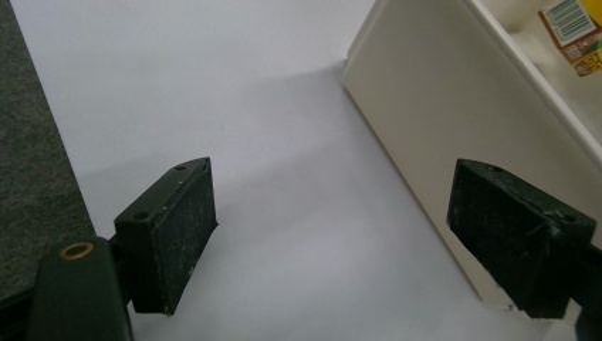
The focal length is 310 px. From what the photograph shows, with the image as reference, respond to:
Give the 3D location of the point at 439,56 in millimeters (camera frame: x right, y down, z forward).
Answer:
(58, -47, 126)

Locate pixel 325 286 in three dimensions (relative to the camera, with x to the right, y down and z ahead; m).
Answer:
(0.012, 0.051, 0.135)

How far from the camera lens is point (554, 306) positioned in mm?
67

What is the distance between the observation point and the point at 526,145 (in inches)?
4.39

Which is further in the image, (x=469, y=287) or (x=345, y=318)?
(x=469, y=287)

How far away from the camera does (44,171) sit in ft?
2.099

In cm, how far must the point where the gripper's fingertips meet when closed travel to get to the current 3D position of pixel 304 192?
3.8

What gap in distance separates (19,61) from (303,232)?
91.2 cm

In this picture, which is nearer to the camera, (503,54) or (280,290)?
(503,54)

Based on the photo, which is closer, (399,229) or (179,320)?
(179,320)

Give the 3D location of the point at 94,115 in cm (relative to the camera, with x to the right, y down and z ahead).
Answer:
(-8.7, -2.3, 13.0)

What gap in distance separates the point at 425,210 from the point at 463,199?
0.254ft

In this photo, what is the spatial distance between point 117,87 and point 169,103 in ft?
0.076

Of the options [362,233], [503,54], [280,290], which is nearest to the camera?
[503,54]

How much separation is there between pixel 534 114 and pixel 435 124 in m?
0.041

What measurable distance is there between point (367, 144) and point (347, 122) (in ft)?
0.054

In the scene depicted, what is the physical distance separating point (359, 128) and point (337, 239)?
67 millimetres

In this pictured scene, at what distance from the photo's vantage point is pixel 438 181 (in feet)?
0.498

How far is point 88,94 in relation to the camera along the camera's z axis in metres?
0.133

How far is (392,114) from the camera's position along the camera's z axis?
0.159 meters

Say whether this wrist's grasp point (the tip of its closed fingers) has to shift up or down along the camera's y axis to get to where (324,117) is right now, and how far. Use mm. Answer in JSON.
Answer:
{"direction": "up", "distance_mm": 36}

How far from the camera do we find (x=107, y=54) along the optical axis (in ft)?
0.471

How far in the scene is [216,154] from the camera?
0.142 meters

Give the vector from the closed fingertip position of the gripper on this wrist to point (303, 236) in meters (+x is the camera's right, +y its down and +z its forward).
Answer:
(-0.009, 0.024, 0.028)

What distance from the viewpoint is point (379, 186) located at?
16.5cm

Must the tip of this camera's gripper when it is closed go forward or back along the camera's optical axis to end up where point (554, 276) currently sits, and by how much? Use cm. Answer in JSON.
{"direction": "back", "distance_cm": 4.7}

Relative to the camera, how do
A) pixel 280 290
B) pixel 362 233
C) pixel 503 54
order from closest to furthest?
pixel 503 54 < pixel 280 290 < pixel 362 233
